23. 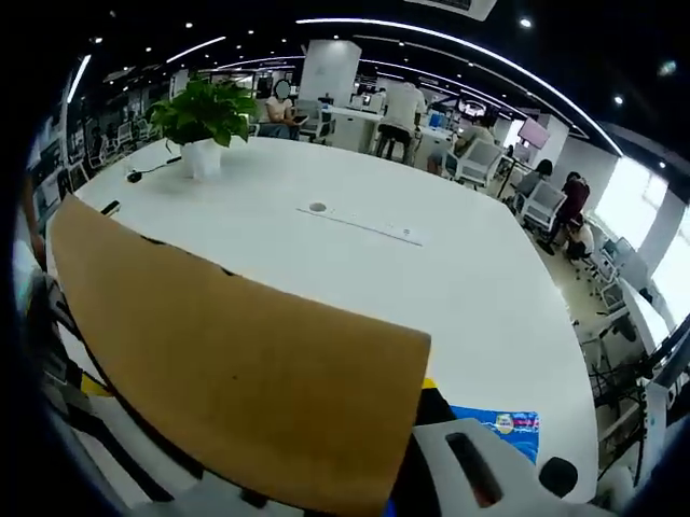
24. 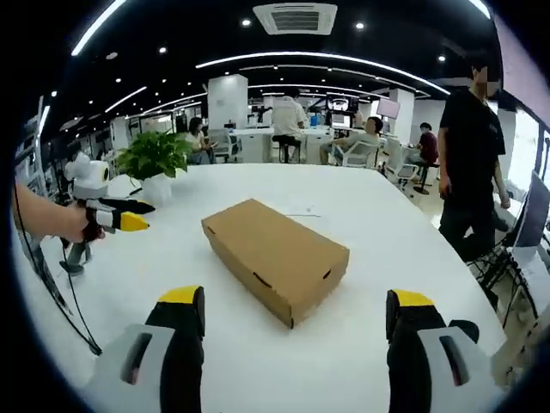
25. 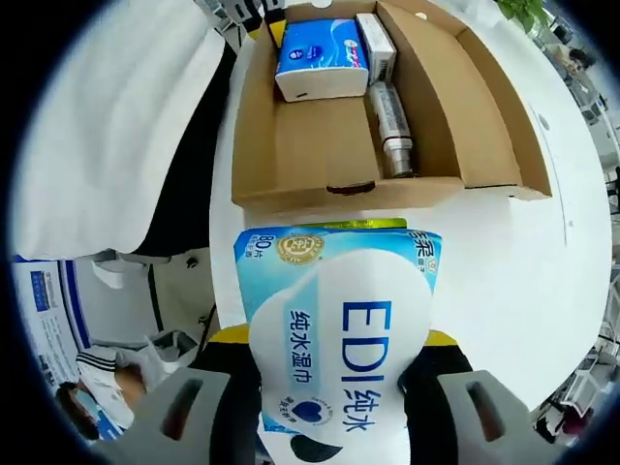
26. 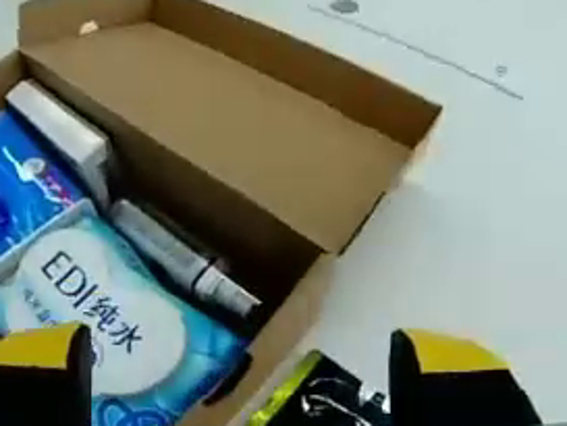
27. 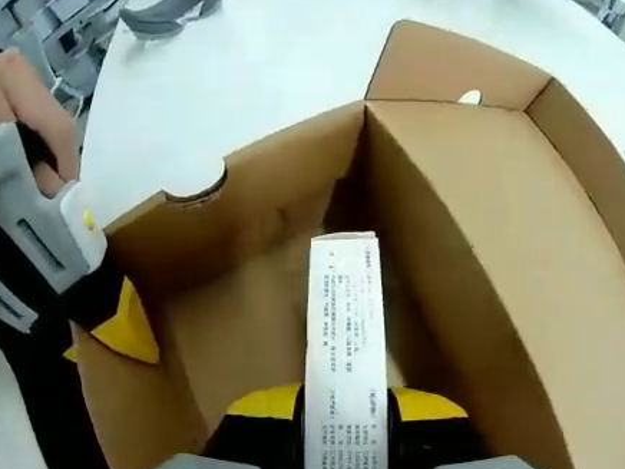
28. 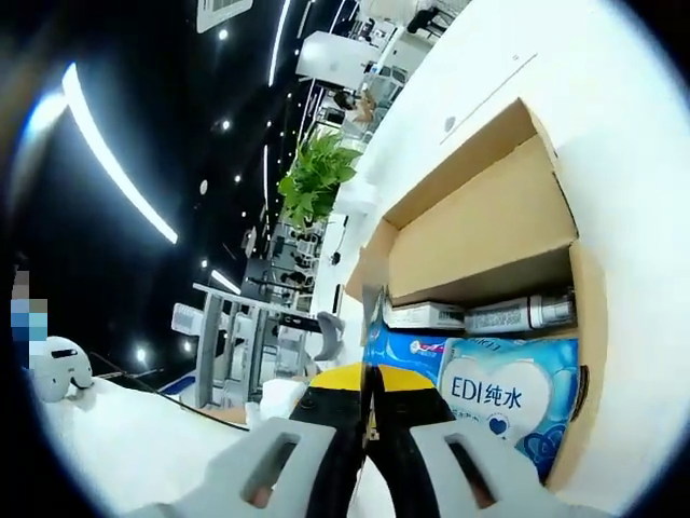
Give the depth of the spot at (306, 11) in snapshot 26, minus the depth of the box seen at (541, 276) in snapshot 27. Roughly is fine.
405 mm
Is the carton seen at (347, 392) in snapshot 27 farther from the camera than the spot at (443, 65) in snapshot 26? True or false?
false
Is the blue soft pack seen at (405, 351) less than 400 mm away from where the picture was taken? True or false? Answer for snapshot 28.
true
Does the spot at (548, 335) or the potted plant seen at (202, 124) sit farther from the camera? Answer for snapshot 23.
the potted plant seen at (202, 124)
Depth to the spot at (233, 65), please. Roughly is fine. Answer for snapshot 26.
about 350 mm
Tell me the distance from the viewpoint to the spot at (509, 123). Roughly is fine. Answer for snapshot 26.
about 393 mm
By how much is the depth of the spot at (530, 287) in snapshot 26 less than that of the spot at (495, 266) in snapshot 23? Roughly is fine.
194 mm
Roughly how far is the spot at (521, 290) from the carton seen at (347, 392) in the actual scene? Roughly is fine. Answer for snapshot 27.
about 68 mm
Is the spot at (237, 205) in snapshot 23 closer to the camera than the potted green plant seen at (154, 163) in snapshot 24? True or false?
true
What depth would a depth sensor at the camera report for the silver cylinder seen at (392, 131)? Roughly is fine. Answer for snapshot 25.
about 170 mm
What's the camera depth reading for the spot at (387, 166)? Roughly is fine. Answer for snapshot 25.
about 190 mm
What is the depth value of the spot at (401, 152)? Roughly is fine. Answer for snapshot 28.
about 610 mm
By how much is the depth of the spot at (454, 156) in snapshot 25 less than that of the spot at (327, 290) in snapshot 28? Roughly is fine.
1043 mm
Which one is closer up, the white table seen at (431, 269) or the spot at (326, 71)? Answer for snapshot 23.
the white table seen at (431, 269)
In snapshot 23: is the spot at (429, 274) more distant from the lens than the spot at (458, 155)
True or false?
false
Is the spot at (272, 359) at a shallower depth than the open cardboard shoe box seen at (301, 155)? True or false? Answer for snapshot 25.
true
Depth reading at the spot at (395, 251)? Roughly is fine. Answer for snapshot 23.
about 446 mm
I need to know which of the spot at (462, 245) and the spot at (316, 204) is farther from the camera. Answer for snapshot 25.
the spot at (462, 245)
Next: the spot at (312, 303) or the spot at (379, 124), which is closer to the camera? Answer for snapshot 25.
the spot at (312, 303)
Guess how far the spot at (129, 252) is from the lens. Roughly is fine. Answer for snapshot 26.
about 251 mm
